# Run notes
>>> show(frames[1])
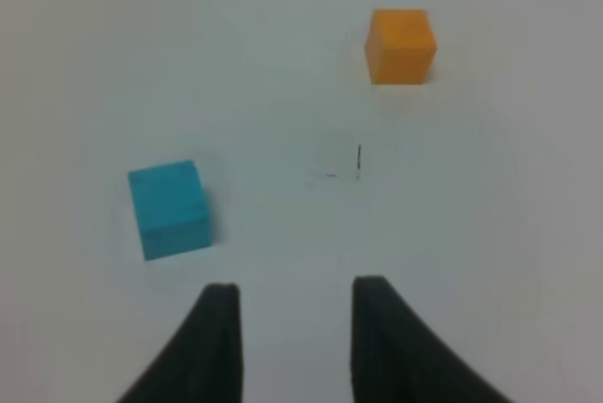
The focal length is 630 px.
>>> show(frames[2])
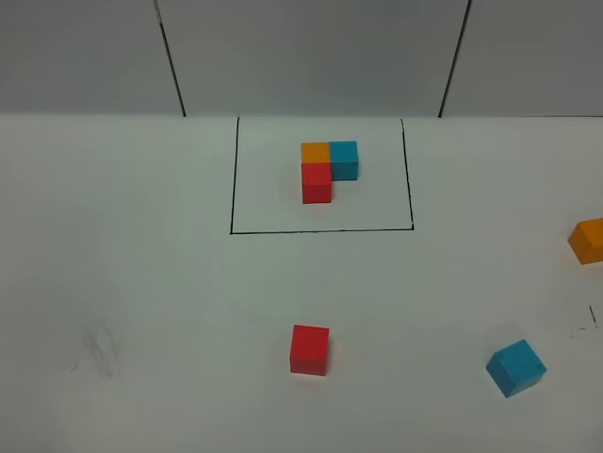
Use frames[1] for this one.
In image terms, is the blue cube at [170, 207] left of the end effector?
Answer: Yes
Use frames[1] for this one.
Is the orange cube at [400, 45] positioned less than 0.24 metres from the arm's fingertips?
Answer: No
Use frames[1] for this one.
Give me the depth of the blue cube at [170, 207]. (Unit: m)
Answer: 0.361 metres
